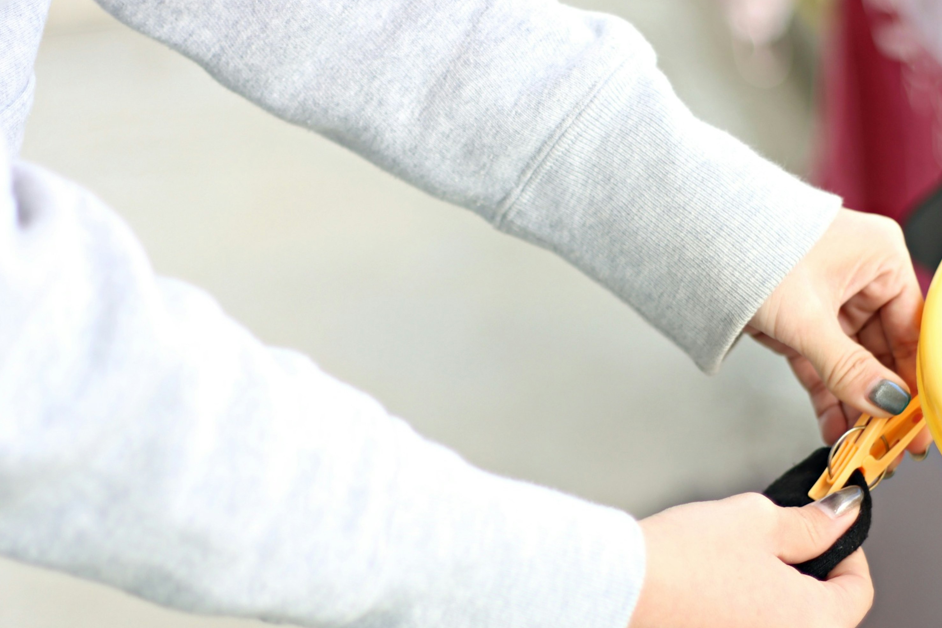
Edge to edge, the ribbed knit cuff @ (670, 213) spans 7.6 cm.
